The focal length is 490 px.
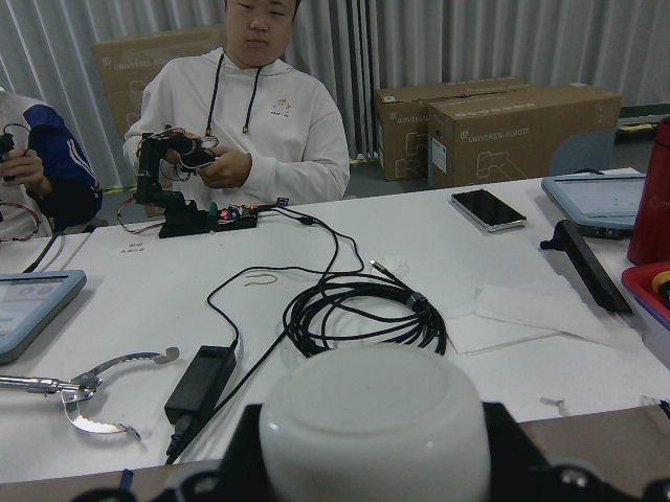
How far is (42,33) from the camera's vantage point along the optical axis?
9.064 ft

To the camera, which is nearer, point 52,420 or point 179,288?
point 52,420

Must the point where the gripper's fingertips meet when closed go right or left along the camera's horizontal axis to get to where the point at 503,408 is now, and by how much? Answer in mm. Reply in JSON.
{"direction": "right", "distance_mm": 38}

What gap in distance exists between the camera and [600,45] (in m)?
3.11

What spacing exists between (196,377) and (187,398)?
0.03 metres

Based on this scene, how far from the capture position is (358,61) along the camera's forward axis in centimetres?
299.5

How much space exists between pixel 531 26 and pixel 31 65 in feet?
9.91

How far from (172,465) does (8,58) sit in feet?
10.61

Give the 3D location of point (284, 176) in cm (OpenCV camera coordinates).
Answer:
(-13.6, -19.2, 124.7)

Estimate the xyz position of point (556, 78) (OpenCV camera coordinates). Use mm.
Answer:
(1442, -1134, 3197)

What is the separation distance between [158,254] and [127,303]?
0.15m

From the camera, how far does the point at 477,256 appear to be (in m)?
0.82

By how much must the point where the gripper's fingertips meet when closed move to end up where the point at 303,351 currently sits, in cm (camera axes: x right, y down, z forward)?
(-5.7, 7.5, 48.0)

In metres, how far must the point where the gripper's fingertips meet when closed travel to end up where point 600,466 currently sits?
0.33

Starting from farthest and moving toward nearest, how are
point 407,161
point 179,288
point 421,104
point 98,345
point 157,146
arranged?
point 407,161
point 421,104
point 157,146
point 179,288
point 98,345

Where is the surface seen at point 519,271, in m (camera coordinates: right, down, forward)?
(0.288, 0.032, 0.767)

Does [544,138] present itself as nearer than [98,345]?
No

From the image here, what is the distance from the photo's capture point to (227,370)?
0.61m

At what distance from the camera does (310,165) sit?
128.2cm

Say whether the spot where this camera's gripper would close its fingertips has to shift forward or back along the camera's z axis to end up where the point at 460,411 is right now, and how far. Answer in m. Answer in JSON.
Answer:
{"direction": "back", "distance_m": 0.047}

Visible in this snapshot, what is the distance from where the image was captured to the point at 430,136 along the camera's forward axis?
2.73 metres

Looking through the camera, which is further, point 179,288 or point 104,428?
point 179,288

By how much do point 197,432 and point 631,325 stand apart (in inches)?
21.98

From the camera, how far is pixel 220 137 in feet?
4.17

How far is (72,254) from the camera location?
95.6 centimetres

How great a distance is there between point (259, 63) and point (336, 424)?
1293 mm

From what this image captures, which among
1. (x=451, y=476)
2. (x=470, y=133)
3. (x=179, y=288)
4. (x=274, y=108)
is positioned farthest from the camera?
(x=470, y=133)
